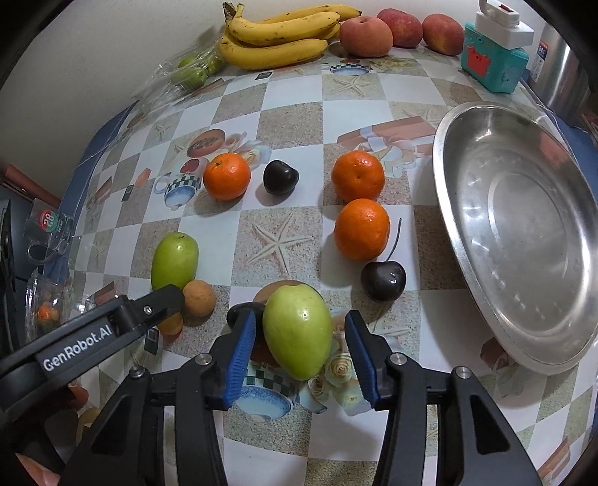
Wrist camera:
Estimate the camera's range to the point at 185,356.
15.6 cm
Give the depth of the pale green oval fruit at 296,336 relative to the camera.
10.8 cm
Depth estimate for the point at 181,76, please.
24.5 cm
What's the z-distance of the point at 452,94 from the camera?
16.3 cm
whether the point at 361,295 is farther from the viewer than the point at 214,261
no
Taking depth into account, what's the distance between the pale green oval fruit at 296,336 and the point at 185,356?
10.9 cm
